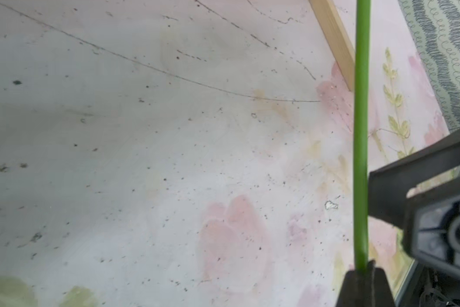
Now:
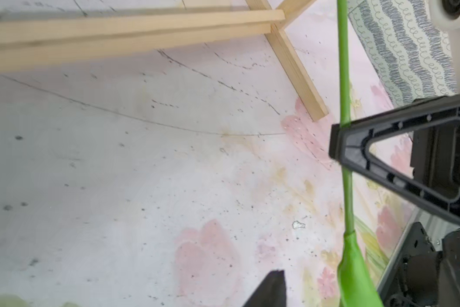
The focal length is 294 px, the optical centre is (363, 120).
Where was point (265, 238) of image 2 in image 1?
[297, 218]
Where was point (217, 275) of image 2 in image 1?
[245, 258]
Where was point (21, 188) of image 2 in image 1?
[20, 146]
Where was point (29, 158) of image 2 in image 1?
[29, 108]
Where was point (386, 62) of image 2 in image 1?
[423, 31]
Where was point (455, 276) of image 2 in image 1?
on the gripper
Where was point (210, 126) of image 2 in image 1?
[241, 86]
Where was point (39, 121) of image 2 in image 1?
[42, 63]
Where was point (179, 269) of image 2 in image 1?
[204, 250]
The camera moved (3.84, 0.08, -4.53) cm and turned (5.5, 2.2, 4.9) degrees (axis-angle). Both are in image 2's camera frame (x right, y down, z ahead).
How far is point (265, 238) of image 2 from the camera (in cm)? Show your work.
Match in image 1: (297, 218)
Lens distortion: small, but non-square pixels can throw off triangulation
Estimated depth ≈ 30.1 cm
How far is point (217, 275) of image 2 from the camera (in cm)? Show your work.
Match in image 1: (245, 258)
Lens distortion: small, but non-square pixels can throw off triangulation
Estimated depth ≈ 25.5 cm
